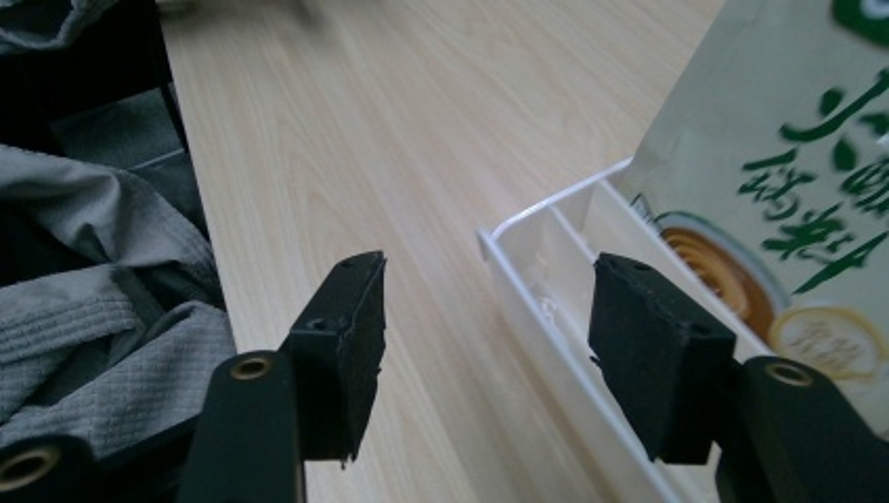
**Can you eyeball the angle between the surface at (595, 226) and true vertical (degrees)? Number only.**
15

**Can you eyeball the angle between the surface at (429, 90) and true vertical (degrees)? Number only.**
90

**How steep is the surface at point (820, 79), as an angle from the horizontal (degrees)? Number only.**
68

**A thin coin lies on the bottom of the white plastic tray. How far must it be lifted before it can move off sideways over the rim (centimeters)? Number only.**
5.4

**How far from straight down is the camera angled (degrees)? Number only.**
33

